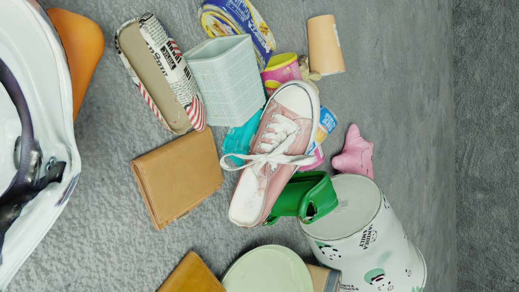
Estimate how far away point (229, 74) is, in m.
0.503
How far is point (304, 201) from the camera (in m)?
0.651
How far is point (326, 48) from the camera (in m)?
0.771
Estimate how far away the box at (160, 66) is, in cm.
47.6
